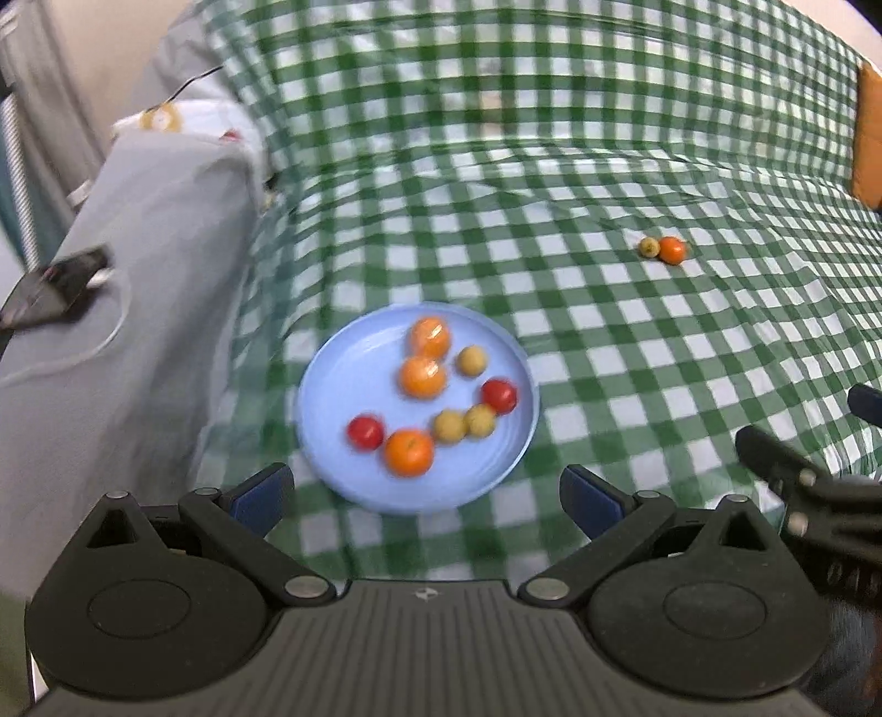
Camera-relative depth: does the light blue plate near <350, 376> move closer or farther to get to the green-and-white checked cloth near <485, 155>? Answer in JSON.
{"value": "farther"}

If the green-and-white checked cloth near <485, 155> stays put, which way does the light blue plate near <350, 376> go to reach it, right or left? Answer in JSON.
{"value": "right"}

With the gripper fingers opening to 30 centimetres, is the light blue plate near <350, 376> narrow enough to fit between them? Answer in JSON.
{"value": true}

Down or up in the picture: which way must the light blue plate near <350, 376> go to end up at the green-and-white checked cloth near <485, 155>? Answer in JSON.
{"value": "up"}

